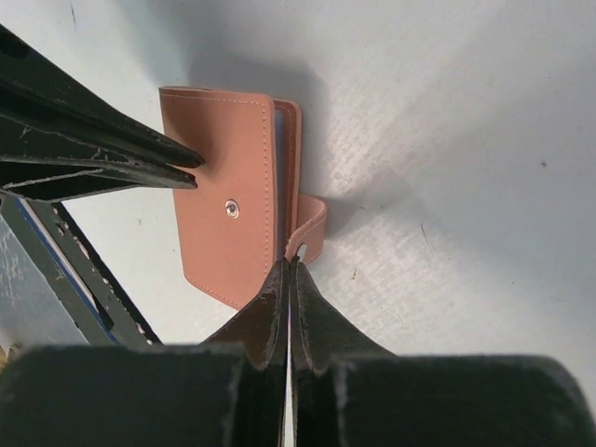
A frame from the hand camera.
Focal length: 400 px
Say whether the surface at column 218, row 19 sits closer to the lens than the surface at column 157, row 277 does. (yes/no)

Yes

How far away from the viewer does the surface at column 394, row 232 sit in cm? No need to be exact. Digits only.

16

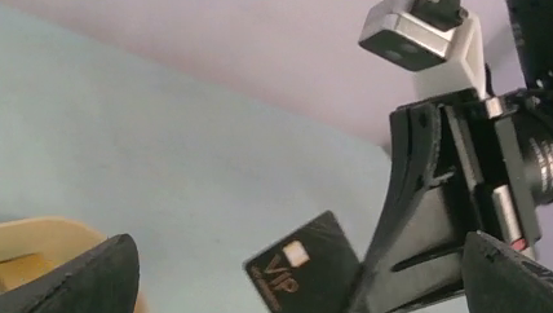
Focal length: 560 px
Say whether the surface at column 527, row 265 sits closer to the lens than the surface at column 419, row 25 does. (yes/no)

Yes

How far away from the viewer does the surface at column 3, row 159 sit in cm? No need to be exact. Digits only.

41

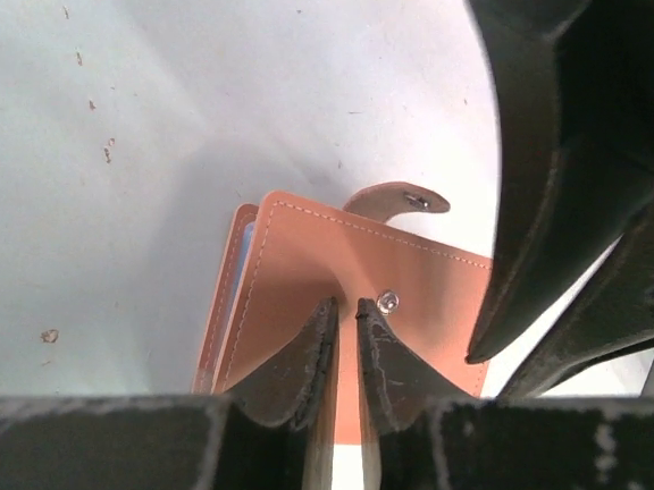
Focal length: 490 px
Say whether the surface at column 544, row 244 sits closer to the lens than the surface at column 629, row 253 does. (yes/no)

No

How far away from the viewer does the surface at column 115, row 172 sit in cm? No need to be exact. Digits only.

16

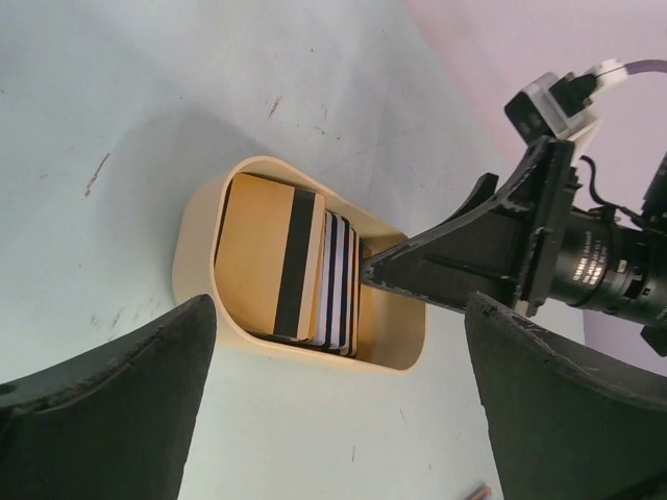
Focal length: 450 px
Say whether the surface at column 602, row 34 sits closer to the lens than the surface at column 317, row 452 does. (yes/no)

No

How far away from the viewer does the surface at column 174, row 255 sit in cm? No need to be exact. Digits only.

24

